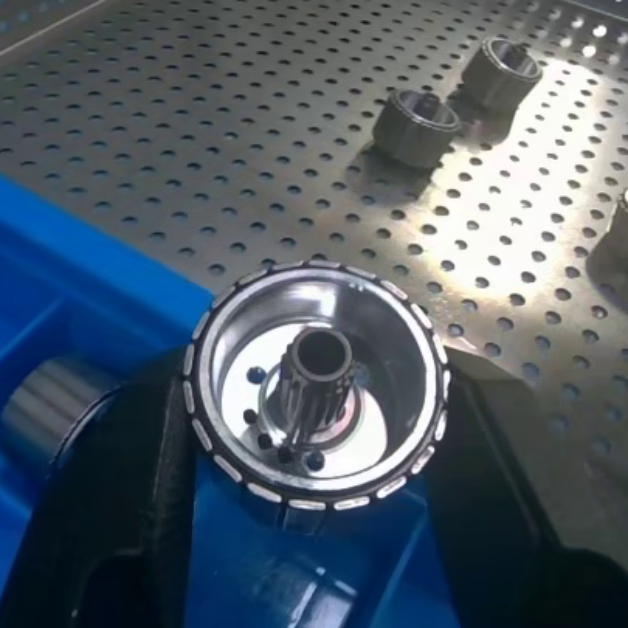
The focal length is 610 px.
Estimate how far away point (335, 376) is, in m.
0.083
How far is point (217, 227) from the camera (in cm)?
25.8
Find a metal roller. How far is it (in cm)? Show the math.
Pixel: (318, 376)
Edges: (198, 440), (433, 334)
Apparent span = √((433 − 198)² + (440 − 334)²) = 258 px
Physical span ≈ 3.8 cm
Distance from the camera = focal length × physical span ÷ apparent span = 610 × 3.8 ÷ 258 = 9.0 cm
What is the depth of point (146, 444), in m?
0.075
